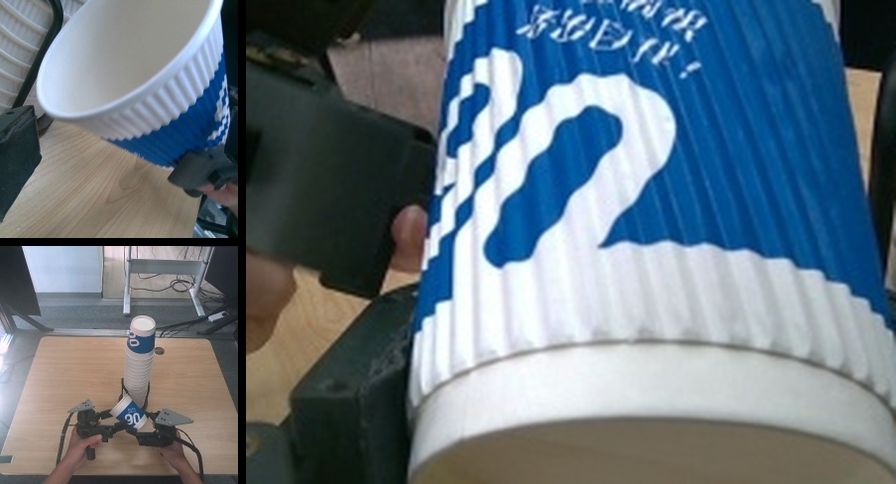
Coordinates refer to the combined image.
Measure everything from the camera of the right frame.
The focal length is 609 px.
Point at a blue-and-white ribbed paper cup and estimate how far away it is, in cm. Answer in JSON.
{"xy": [651, 232], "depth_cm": 6.1}
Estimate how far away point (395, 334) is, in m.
0.078
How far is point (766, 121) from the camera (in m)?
0.067
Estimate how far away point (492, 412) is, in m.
0.058
